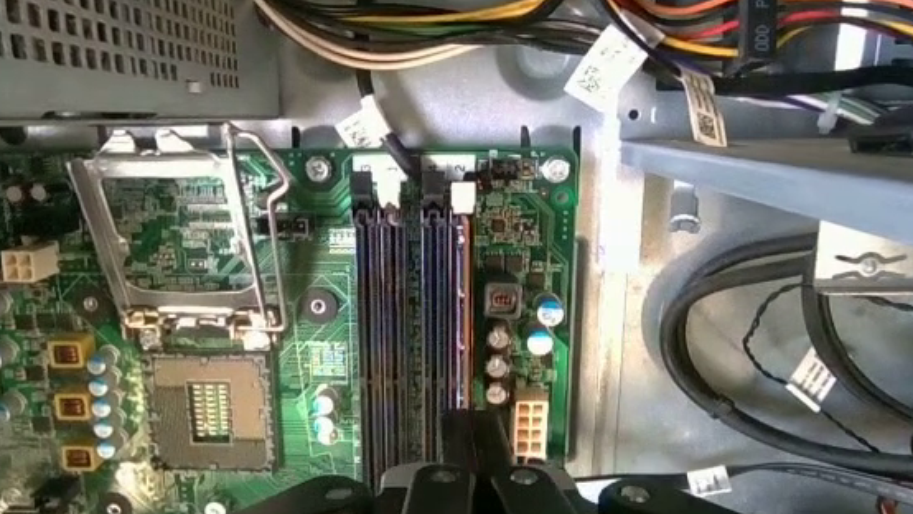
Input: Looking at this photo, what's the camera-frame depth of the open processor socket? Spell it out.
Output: nine inches
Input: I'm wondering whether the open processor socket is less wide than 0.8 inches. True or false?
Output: false
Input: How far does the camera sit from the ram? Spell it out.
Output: eight inches
